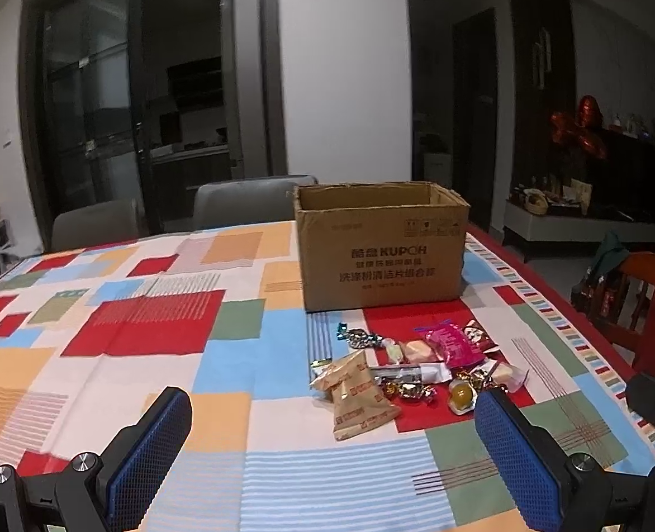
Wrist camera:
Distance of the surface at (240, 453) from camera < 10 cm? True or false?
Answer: false
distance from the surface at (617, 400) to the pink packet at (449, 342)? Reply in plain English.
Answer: Roughly 23 cm.
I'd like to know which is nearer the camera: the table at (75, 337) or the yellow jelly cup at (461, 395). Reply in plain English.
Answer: It's the yellow jelly cup.
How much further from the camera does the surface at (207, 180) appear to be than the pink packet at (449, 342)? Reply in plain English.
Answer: I'd say 306 cm.
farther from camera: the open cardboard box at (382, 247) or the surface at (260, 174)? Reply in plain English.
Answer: Looks like the surface at (260, 174).
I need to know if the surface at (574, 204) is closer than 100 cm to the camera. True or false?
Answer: false
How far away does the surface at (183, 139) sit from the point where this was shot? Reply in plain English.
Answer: I'd estimate 359 cm.
